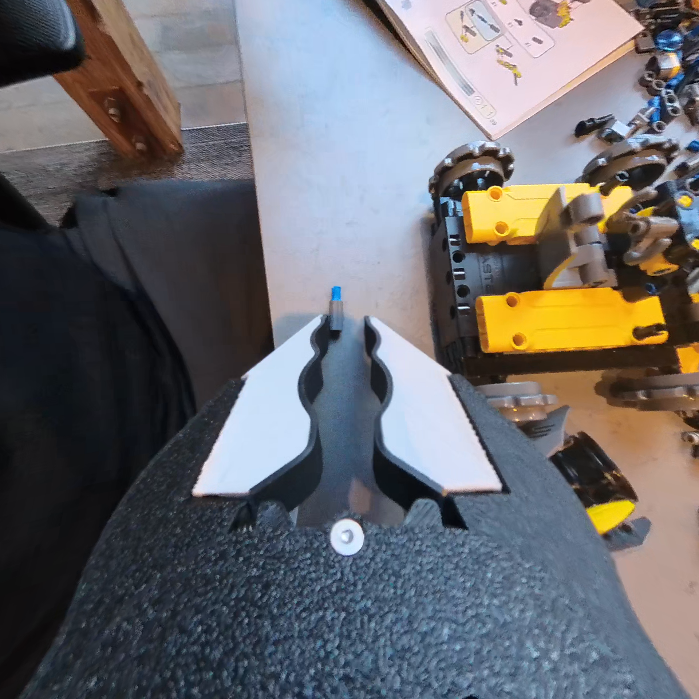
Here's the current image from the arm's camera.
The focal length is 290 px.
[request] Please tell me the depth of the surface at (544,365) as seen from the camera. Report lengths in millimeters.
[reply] Roughly 128 millimeters.
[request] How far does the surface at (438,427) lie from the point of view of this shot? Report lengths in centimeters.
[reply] 7.8 centimeters from the camera.
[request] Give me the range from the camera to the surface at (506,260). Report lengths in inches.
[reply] 5.1 inches, roughly.
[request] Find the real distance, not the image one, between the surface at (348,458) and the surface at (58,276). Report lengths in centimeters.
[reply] My estimate is 20.0 centimeters.
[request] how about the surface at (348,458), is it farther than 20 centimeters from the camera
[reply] no
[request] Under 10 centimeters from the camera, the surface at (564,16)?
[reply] no
